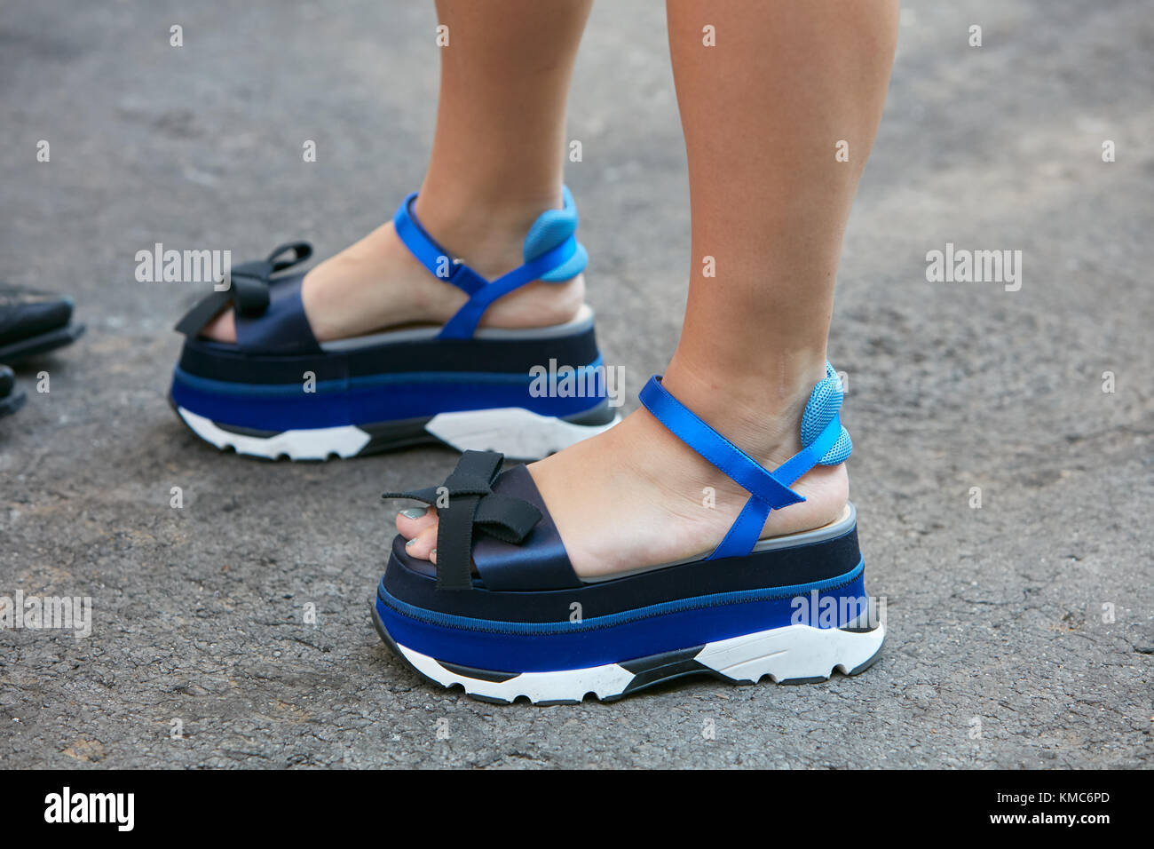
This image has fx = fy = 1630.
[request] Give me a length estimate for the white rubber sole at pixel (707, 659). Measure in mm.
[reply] 243 millimetres end to end.
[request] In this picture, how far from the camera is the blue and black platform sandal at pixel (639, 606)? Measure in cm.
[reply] About 84.1 centimetres.
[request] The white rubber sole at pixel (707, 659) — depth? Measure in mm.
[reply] Looks like 851 millimetres.
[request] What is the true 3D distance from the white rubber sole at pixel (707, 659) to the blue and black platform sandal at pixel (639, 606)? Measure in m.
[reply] ~0.047 metres
